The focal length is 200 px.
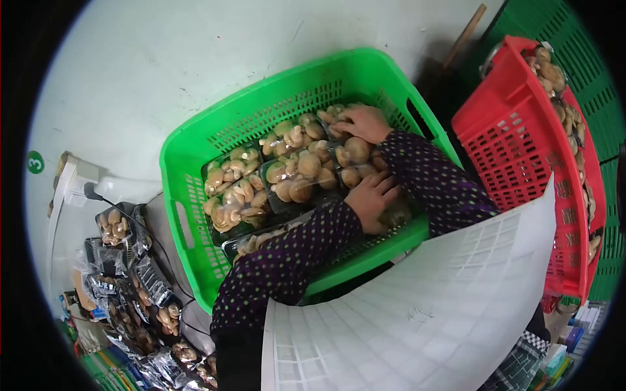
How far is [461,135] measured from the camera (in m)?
0.40

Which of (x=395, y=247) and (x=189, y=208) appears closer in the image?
(x=395, y=247)

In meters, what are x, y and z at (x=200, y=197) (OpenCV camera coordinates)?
(-0.341, 0.020, 0.449)

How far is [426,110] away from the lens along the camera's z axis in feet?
1.18

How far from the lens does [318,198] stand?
45.8cm

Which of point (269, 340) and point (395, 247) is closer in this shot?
point (269, 340)

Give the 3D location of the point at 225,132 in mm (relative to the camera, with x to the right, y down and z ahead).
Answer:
(-273, -149, 460)

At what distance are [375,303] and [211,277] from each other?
34.8 centimetres

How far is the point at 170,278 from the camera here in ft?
1.54

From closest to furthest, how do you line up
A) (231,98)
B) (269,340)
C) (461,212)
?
(269,340), (461,212), (231,98)

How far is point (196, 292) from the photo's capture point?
289 millimetres

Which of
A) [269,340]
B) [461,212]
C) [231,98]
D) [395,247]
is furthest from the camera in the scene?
[231,98]

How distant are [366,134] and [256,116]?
276 mm

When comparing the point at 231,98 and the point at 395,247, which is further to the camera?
the point at 231,98

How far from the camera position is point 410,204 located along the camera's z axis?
417 mm

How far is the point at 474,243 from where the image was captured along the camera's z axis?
0.569 ft

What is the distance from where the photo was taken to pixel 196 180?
45.9cm

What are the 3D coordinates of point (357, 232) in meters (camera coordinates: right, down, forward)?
(0.048, 0.073, 0.338)

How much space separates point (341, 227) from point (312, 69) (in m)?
0.34

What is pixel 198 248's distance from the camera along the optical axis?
354 millimetres

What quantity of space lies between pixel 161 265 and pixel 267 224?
488mm

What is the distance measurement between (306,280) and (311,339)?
138 mm

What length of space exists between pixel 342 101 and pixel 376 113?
17.3 centimetres
